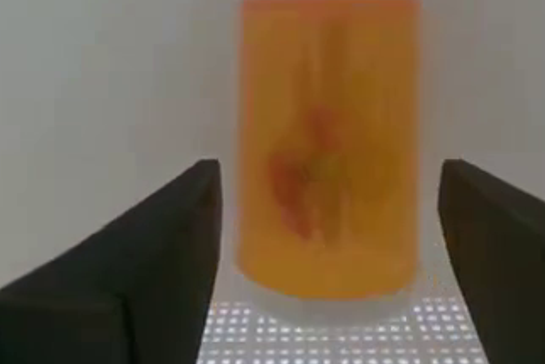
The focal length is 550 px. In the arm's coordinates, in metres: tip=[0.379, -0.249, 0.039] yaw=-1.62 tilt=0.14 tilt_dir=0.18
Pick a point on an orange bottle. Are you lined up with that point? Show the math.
Orange bottle: pixel (332, 144)
Spot straight below the gripper: (315, 148)
Error right in the picture ≈ 0.004 m
Error up in the picture ≈ 0.001 m
Picture right, in the arm's axes = (cos(yaw), sin(yaw)) = (cos(-1.62), sin(-1.62)) = (-0.049, -0.999)
Picture up, in the arm's axes = (-sin(yaw), cos(yaw)) = (0.999, -0.049)
Move = error right * picture right + error up * picture up = 0.004 * (-0.049, -0.999) + 0.001 * (0.999, -0.049) = (0.001, -0.004) m
Target = tip + move = (0.379, -0.249) + (0.001, -0.004) = (0.380, -0.253) m
Length of the move = sqrt(0.001^2 + (-0.004)^2) = 0.004 m
Lined up (within 0.02 m)? 0.004 < 0.02, so yes
